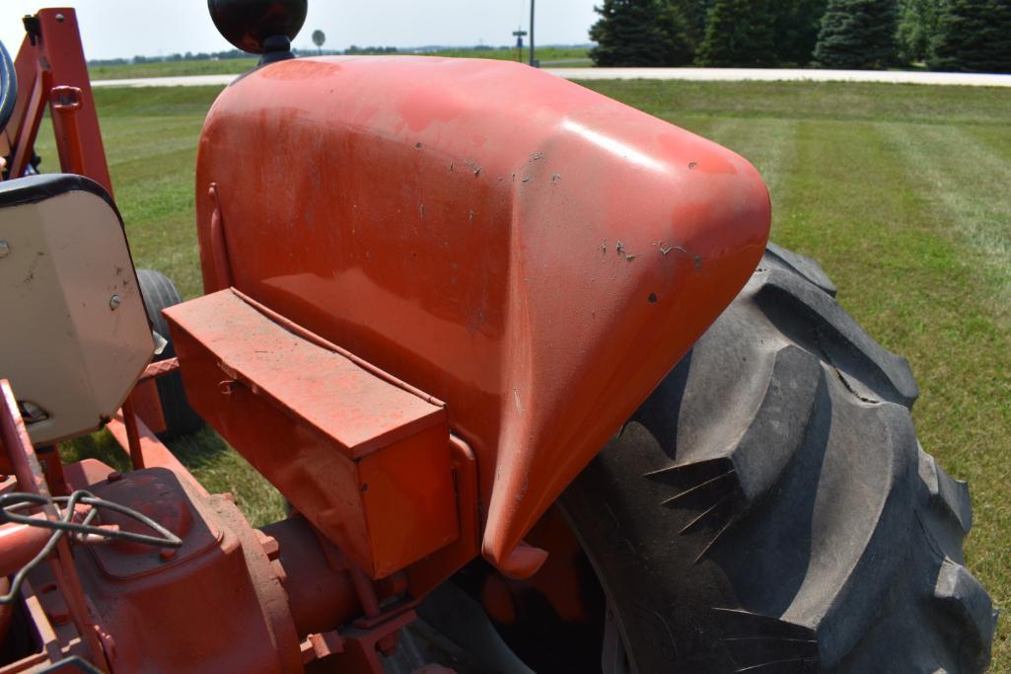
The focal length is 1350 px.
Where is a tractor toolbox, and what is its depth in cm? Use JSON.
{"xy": [323, 430], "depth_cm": 135.9}
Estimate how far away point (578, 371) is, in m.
1.23
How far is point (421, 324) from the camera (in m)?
1.39
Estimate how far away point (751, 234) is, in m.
1.21
